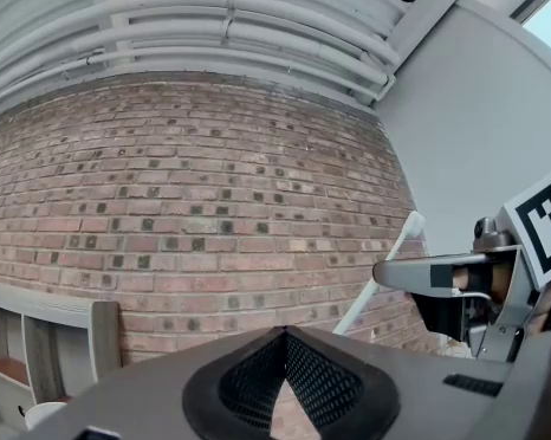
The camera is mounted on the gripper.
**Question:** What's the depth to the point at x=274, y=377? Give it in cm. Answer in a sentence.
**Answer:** From the lens, the point at x=274, y=377 is about 7.6 centimetres away.

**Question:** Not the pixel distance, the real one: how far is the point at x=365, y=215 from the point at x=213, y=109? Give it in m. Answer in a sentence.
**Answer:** The vector from the point at x=365, y=215 to the point at x=213, y=109 has a length of 0.858 metres.

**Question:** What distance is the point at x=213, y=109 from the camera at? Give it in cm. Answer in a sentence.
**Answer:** Seen from the camera, the point at x=213, y=109 lies at a depth of 76.7 centimetres.

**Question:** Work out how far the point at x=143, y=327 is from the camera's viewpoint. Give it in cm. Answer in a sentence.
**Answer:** The camera is separated from the point at x=143, y=327 by 38.0 centimetres.

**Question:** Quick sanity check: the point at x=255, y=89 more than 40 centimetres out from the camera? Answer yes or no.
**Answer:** yes

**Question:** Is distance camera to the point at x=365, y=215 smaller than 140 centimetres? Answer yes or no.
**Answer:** yes

